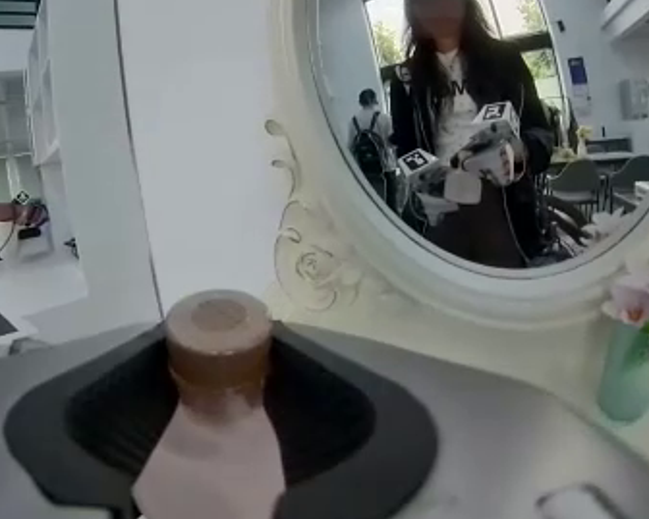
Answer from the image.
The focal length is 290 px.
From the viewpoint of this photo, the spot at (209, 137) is 53 cm away.
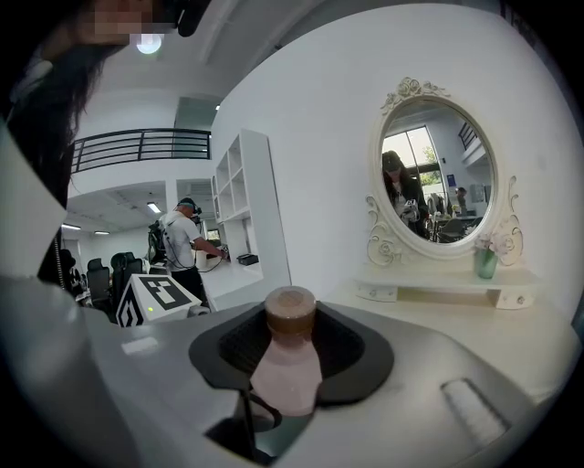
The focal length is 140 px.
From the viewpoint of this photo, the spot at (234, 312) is 8 cm away.
